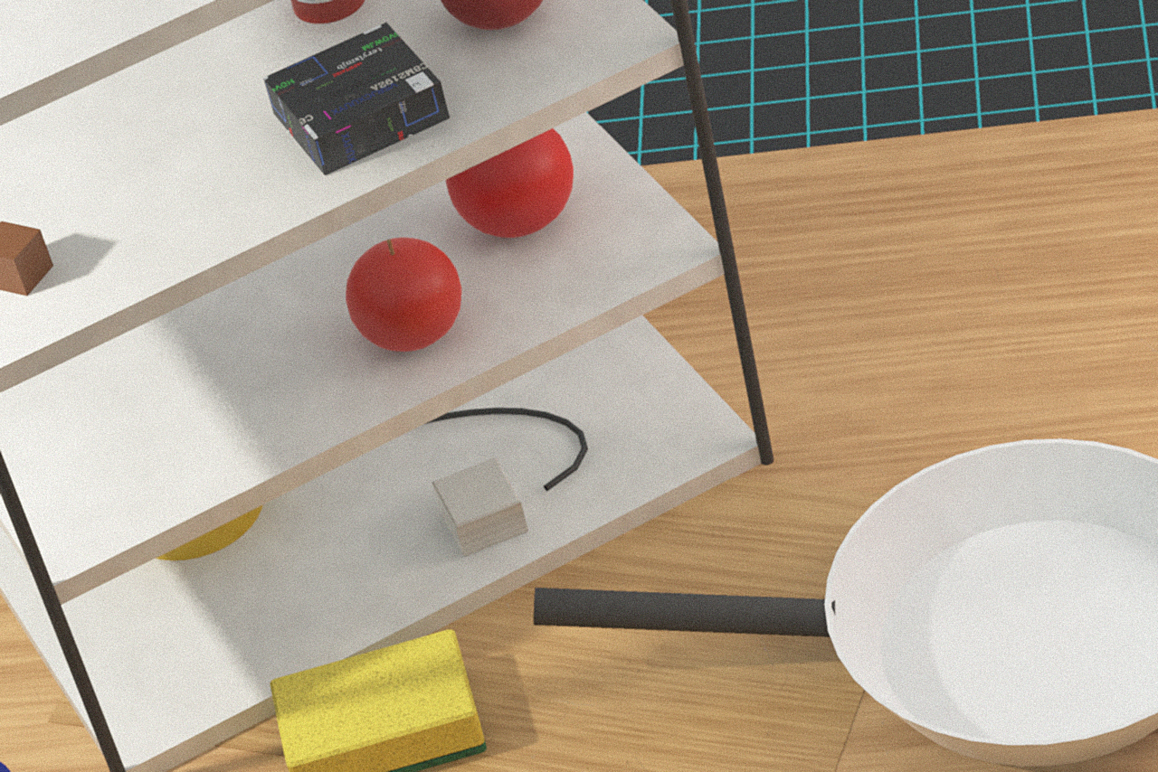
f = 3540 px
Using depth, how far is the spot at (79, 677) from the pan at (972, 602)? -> Around 1.7 feet.
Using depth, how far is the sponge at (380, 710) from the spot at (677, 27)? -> Around 1.4 feet.
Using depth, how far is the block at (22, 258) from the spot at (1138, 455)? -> Around 2.2 feet.
